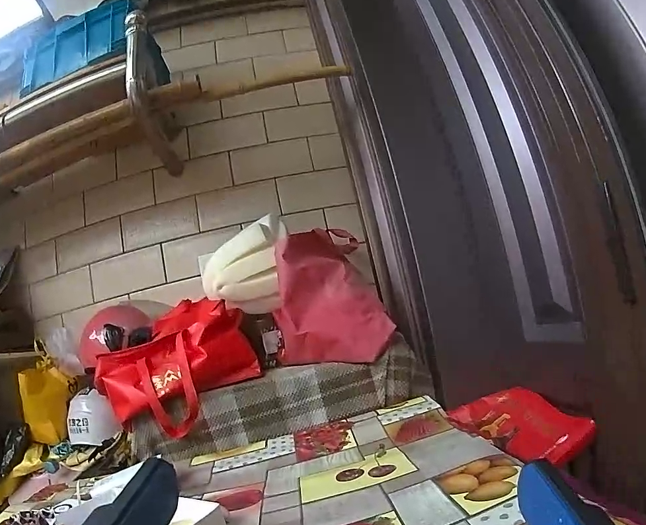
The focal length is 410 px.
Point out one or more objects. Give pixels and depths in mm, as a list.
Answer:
- plaid-covered bench [299,392]: 885 mm
- dark door [617,161]: 369 mm
- red bag [172,365]: 872 mm

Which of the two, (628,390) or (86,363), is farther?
(86,363)

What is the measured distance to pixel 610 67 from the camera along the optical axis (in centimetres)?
36.0

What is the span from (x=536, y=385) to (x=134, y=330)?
1.029 meters

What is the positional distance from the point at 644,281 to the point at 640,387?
127 millimetres

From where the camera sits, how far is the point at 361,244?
4.098 ft

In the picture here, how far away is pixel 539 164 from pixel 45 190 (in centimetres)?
155.3

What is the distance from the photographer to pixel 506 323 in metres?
0.893

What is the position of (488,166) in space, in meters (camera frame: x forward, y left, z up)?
(0.872, -0.374, 0.235)

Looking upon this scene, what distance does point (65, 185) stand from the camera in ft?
4.191

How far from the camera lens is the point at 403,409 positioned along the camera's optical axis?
706 mm

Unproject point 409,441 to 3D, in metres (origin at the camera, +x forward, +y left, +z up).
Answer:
(0.589, -0.137, -0.280)

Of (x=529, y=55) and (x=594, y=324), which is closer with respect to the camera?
(x=594, y=324)

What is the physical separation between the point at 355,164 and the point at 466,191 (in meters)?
0.351

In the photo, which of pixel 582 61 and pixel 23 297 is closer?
pixel 582 61

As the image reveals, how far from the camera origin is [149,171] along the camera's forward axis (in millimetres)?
1319

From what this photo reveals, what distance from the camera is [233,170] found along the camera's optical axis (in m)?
1.349

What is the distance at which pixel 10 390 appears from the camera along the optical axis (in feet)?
3.434
